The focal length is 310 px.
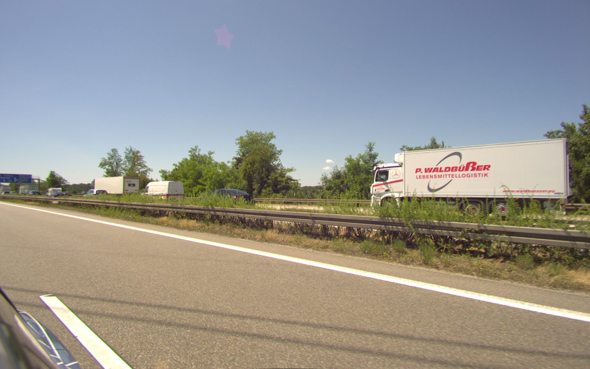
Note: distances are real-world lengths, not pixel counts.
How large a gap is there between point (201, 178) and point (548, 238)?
171ft

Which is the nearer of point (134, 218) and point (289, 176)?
point (134, 218)

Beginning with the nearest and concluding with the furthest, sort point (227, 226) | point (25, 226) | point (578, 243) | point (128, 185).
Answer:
point (578, 243), point (227, 226), point (25, 226), point (128, 185)

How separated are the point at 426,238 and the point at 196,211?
897 centimetres

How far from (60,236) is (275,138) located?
44.9 meters

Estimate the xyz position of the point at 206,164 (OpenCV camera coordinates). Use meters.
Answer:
(-15.15, -3.30, 55.08)

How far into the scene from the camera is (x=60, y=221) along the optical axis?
14.4 m

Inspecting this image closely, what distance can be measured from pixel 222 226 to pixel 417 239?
6847 mm

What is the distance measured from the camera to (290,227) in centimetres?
1031

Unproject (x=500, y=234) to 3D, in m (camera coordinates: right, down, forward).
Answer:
(4.04, 0.96, 5.90)

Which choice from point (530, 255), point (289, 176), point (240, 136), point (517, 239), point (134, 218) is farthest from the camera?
point (240, 136)

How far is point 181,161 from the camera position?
61.9m

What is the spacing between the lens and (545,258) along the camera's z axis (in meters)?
5.58

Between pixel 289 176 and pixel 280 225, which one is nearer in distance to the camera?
pixel 280 225

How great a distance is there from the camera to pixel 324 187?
116 ft

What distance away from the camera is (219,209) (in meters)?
11.6

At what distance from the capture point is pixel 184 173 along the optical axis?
184ft

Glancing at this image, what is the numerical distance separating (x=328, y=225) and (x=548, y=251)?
4915mm

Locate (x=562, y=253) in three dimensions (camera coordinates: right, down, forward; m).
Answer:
(4.82, 1.20, 5.44)

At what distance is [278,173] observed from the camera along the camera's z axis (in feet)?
140

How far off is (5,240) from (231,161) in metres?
46.3

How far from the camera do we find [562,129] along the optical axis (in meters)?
24.1

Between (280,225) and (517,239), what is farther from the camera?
(280,225)
